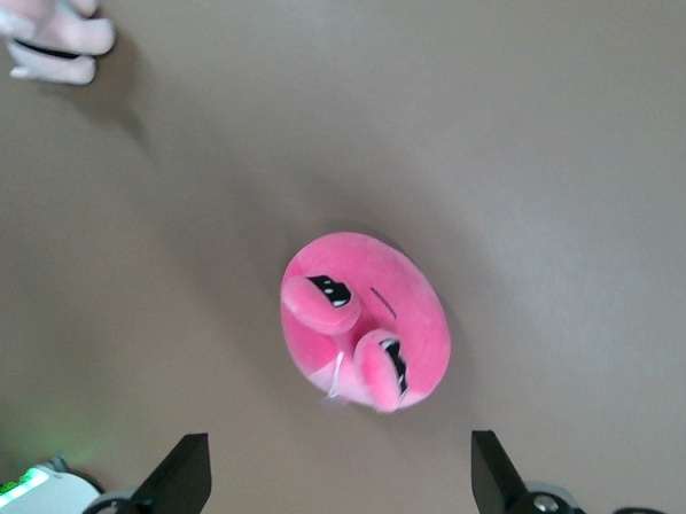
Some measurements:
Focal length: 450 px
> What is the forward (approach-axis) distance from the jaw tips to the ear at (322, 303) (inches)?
6.7 inches
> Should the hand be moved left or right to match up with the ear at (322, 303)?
left
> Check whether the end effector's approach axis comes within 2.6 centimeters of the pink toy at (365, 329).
yes
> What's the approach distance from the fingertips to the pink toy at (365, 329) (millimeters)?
205 millimeters
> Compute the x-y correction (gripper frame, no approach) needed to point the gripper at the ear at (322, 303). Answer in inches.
left by 0.9 inches, up by 0.8 inches
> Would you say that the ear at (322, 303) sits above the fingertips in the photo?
yes
